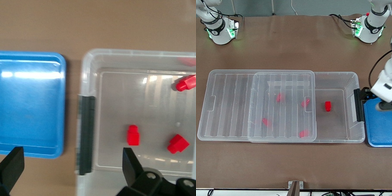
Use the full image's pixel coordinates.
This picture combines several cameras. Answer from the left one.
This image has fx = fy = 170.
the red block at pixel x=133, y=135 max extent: 6 centimeters
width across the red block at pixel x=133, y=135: 4 centimeters
